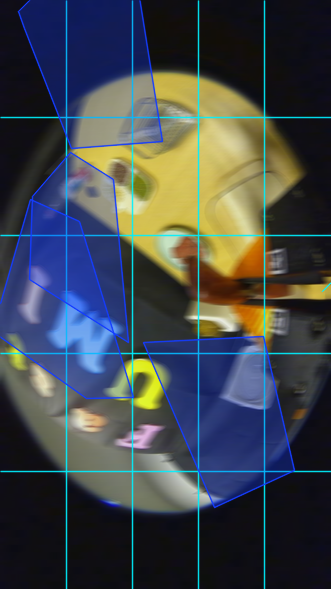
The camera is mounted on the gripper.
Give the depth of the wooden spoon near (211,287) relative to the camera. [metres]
0.08

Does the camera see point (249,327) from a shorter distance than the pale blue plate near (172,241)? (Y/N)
Y

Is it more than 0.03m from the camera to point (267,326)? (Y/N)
Y

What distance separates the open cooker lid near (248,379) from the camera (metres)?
0.39

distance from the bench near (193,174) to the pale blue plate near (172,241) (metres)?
0.25

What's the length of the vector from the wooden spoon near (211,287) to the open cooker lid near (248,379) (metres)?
0.53

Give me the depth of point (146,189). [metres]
0.30

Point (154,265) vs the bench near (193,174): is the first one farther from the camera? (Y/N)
Y

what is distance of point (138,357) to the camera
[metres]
0.67

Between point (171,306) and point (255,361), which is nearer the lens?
point (255,361)

